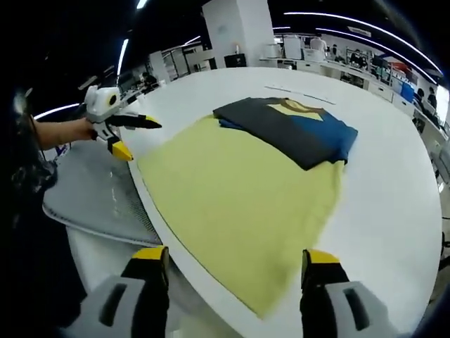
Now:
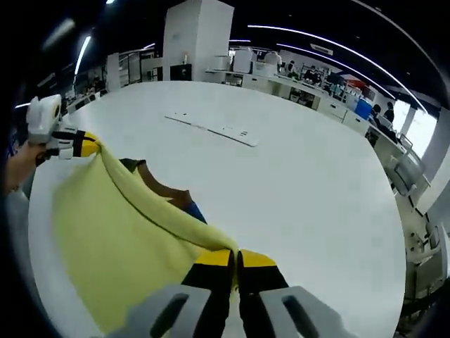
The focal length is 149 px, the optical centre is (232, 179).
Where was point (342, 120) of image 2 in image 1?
[391, 103]
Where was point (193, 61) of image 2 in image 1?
[245, 51]
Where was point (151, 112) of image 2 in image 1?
[249, 85]
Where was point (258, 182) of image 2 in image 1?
[342, 118]
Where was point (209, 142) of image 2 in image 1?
[308, 100]
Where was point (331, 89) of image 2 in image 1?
[378, 72]
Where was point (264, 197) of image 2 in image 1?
[347, 123]
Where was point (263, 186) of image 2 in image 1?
[345, 119]
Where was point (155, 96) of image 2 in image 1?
[238, 77]
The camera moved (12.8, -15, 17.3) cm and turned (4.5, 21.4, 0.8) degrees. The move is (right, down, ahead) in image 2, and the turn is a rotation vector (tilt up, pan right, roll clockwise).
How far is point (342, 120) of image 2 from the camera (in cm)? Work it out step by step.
Same point in image 1: (391, 103)
Lens distortion: too large to triangulate
Depth ≈ 143.7 cm
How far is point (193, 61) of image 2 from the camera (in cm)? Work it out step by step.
Same point in image 1: (245, 51)
Lens distortion: too large to triangulate
Depth ≈ 169.2 cm
